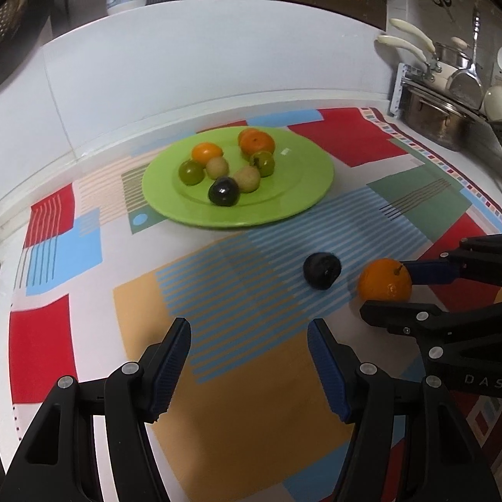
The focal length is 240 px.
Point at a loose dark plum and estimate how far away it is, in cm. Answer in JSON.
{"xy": [322, 270], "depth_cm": 15.6}
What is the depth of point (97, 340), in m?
0.15
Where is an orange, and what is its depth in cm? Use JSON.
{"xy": [385, 280], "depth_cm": 13.1}
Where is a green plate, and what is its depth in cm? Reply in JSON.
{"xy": [302, 182], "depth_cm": 23.5}
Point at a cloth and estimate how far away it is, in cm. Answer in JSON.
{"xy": [236, 406], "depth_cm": 12.4}
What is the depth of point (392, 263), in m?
0.14
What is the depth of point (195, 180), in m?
0.24
